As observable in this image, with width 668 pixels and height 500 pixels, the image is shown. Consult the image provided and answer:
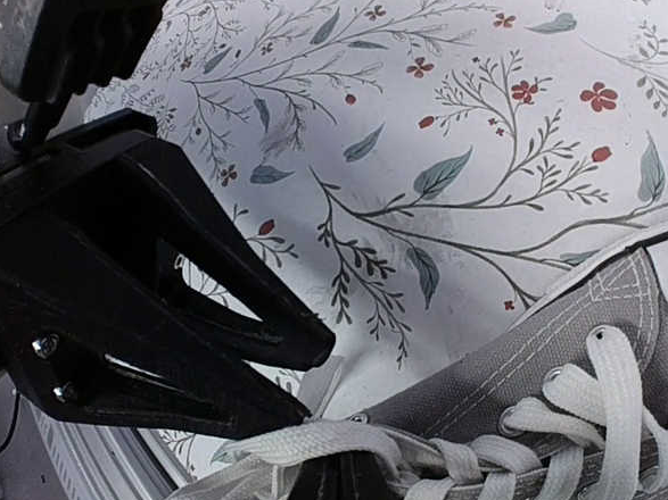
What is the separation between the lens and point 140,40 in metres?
0.069

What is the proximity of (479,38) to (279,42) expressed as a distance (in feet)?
0.477

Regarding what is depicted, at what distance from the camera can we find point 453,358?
14.4 cm

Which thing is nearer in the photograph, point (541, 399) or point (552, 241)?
point (541, 399)

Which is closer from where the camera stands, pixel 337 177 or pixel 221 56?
pixel 337 177

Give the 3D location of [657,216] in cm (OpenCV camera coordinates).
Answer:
(12.6, -1.3, 11.4)

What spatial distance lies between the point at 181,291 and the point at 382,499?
0.100 m

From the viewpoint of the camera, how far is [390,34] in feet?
0.660

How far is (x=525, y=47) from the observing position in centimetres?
15.8

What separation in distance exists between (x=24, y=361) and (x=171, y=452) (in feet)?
0.560

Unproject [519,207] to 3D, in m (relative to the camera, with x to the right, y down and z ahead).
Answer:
(0.075, -0.017, 0.145)

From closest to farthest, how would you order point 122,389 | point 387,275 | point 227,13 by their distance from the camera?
1. point 122,389
2. point 387,275
3. point 227,13

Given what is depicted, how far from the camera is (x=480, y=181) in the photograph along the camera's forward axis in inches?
6.13

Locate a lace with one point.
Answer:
(288, 443)

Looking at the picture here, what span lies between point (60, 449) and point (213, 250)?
0.355 metres

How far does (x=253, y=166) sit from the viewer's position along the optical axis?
22.7 cm

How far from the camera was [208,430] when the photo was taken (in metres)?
0.086

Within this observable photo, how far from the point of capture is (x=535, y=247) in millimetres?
138
